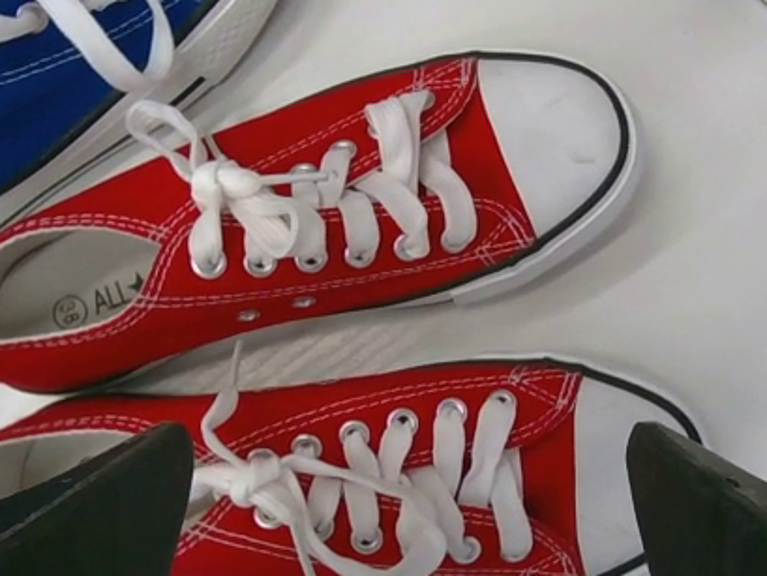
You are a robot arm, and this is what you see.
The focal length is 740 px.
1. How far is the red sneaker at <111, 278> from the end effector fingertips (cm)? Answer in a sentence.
That's about 17.5cm.
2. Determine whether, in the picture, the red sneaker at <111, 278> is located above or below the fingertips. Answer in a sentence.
The red sneaker at <111, 278> appears above the fingertips in the picture.
